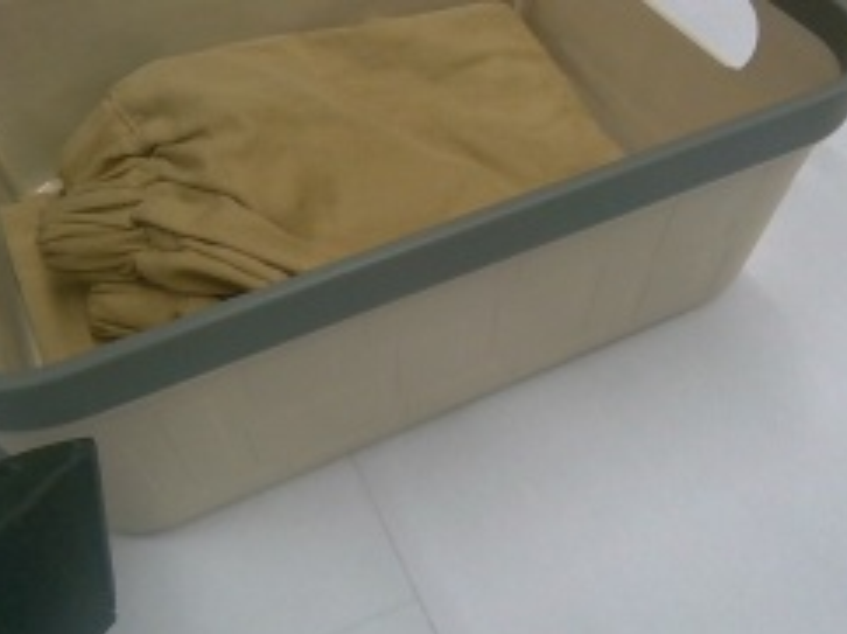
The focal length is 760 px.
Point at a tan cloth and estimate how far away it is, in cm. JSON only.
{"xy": [271, 152], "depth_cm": 25.0}
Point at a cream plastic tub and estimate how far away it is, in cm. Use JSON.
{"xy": [246, 394], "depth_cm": 18.6}
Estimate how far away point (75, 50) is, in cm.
27.9
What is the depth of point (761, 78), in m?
0.247
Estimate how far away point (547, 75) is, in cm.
30.7
